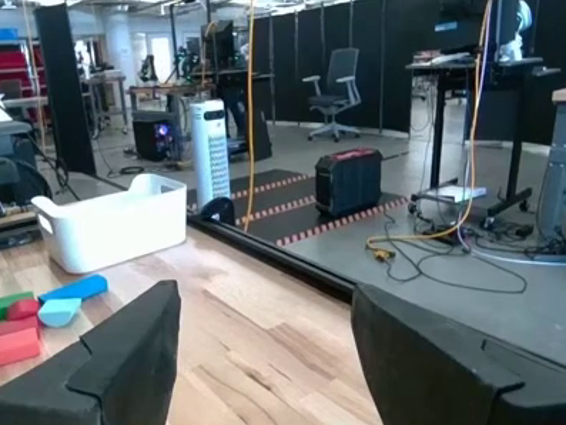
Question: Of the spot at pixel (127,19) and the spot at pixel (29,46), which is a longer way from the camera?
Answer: the spot at pixel (127,19)

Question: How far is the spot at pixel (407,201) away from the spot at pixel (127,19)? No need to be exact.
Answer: roughly 3.6 metres

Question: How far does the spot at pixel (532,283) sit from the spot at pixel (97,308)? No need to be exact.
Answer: roughly 2.5 metres

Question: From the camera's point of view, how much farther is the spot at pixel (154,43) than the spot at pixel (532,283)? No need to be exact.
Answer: roughly 2.6 metres

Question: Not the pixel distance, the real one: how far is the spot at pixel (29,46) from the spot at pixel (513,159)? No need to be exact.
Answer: roughly 4.1 metres

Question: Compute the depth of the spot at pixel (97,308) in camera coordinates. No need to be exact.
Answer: roughly 0.5 metres

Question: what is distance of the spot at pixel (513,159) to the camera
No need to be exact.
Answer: roughly 3.3 metres

